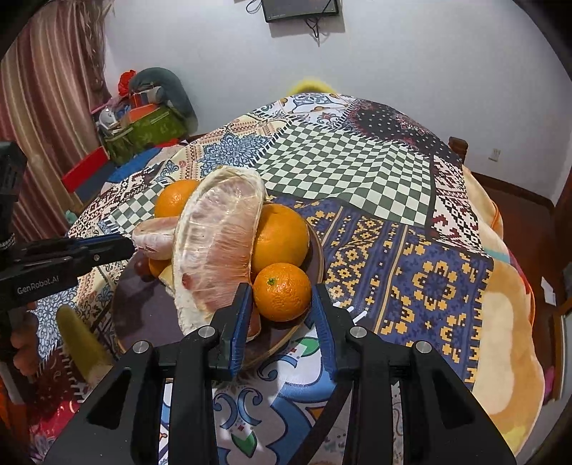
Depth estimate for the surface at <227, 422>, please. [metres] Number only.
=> 0.094
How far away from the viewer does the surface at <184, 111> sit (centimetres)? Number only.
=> 130.7
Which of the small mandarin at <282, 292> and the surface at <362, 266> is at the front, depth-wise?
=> small mandarin at <282, 292>
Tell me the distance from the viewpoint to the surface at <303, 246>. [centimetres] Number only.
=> 14.8
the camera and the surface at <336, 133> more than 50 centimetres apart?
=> no
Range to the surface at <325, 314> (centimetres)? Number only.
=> 8.9
